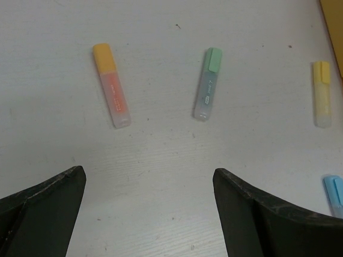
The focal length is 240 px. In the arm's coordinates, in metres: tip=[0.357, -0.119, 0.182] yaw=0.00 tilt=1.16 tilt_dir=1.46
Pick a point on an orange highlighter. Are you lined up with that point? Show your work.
Orange highlighter: pixel (111, 84)
Going straight down, the gripper lands at: (123, 190)
Offset right in the image ≈ -0.024 m
Offset up in the image ≈ 0.137 m
Image right, in the arm's axes = (cos(yaw), sin(yaw)) = (cos(0.00), sin(0.00)) = (1.000, 0.000)
Image up, in the arm's axes = (-sin(yaw), cos(yaw)) = (0.000, 1.000)
Move = offset right × image right + offset up × image up = -0.024 × (1.000, 0.000) + 0.137 × (0.000, 1.000) = (-0.024, 0.137) m
Goal = tip + move = (0.357, -0.119) + (-0.024, 0.137) = (0.333, 0.018) m
Distance to move = √((-0.024)² + 0.137²) = 0.139 m
Lined up (within 0.02 m)? 0.139 ≥ 0.02, so no
